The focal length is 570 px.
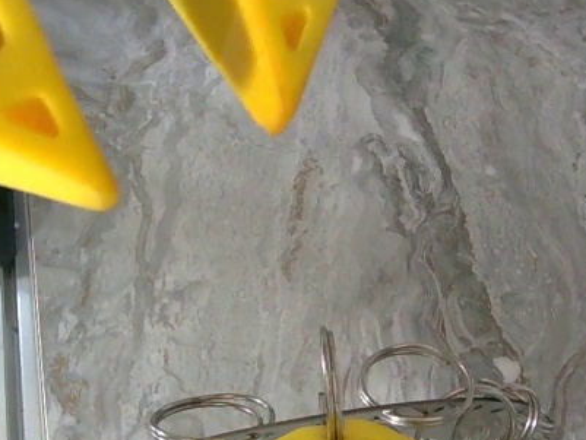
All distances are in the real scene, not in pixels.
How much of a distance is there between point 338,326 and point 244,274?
7.6 cm

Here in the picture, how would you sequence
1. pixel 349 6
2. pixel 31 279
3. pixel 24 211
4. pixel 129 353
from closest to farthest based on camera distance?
1. pixel 129 353
2. pixel 31 279
3. pixel 24 211
4. pixel 349 6

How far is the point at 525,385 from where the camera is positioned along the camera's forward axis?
37.1cm

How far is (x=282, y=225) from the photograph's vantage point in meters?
0.432

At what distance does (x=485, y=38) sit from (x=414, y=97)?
0.130 m

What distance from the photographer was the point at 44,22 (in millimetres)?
545

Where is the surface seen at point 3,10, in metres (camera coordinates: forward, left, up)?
(0.074, 0.036, 0.026)

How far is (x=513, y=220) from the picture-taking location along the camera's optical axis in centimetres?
45.1

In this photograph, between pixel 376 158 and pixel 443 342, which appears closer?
pixel 443 342

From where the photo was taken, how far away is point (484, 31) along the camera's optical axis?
59.3cm

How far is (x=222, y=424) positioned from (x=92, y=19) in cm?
40.2

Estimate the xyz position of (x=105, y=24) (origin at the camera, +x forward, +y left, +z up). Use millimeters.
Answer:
(550, 174, 183)

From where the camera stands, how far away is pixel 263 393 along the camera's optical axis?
0.358 meters

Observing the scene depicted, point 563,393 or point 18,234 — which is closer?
point 563,393

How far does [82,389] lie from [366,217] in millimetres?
231

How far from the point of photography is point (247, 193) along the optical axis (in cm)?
44.7

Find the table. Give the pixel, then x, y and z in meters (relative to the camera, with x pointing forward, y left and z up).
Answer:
[518, 180], at (0.476, -0.192, 0.034)

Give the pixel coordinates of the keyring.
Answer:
(328, 372)

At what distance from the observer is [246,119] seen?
0.493 metres
